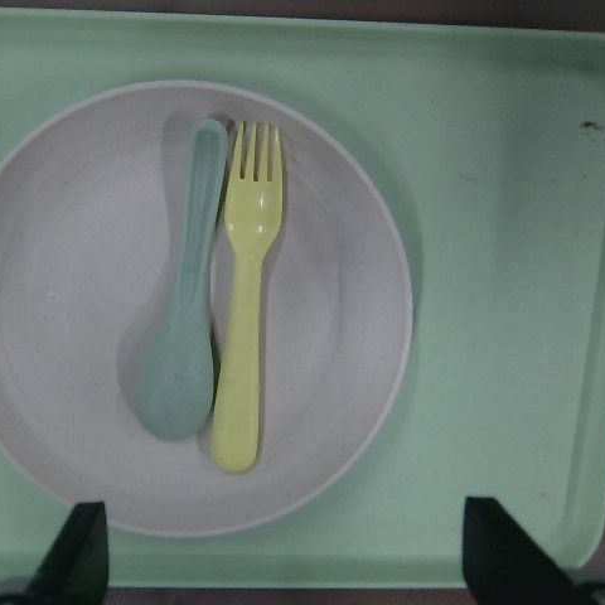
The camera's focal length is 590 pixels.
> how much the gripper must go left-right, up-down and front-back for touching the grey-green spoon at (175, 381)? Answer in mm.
left 43 mm, up 9 mm, forward 118 mm
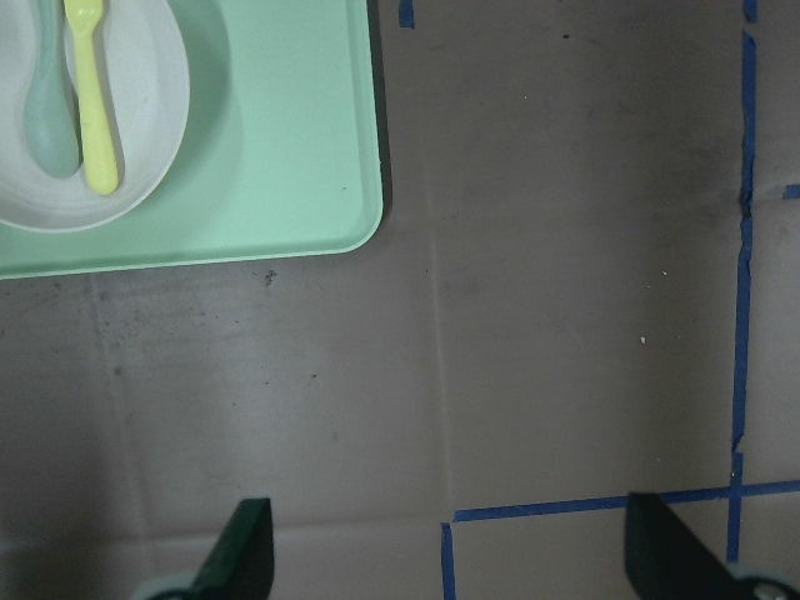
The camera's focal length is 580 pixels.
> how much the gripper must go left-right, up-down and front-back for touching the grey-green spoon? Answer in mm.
left 259 mm, up 151 mm, forward 257 mm
